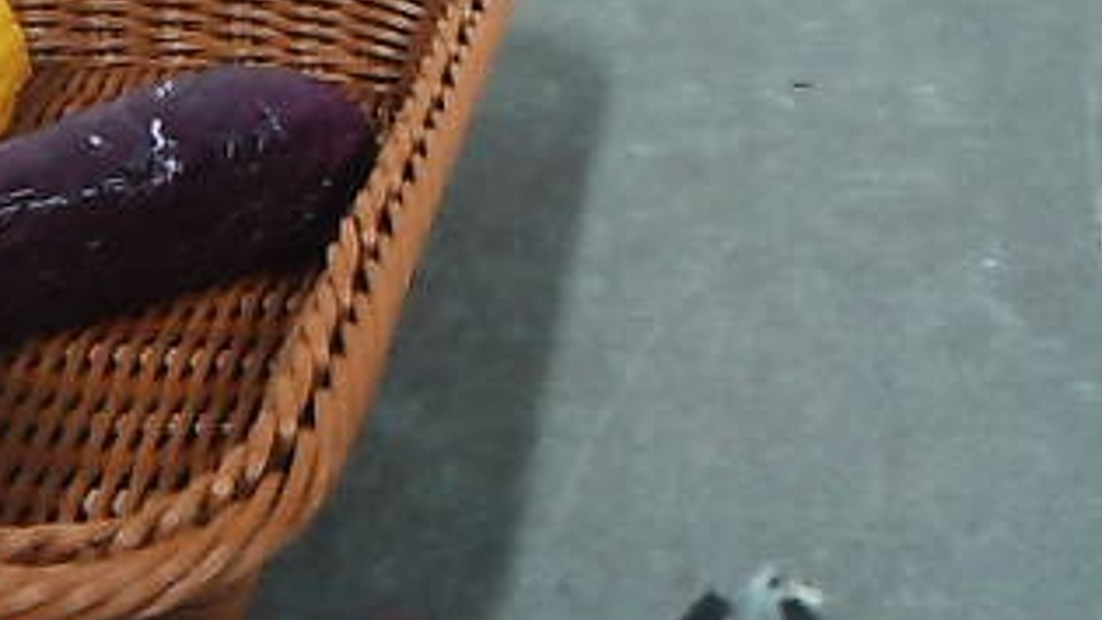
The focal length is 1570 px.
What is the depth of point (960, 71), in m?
0.509
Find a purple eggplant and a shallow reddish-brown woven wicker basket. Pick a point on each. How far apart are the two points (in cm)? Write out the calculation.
Purple eggplant: at (215, 176), depth ≈ 33.1 cm
Shallow reddish-brown woven wicker basket: at (159, 446), depth ≈ 31.0 cm
Difference in the image plane ≈ 5.5 cm
Depth difference = 33.1 − 31.0 = 2.1 cm
Total distance = √(difference in the image plane² + depth difference²) = √(5.5² + 2.1²) = 5.9 cm
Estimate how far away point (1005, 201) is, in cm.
44.0
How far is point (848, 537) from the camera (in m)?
0.319
